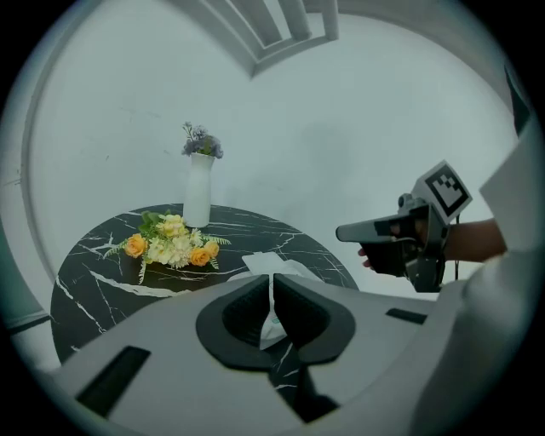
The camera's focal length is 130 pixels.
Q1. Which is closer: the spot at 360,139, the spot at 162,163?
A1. spot at 162,163

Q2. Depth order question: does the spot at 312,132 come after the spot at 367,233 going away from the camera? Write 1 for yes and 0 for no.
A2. 1

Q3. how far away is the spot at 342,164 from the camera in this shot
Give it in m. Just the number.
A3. 0.545

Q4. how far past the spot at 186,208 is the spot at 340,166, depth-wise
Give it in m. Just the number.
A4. 0.179

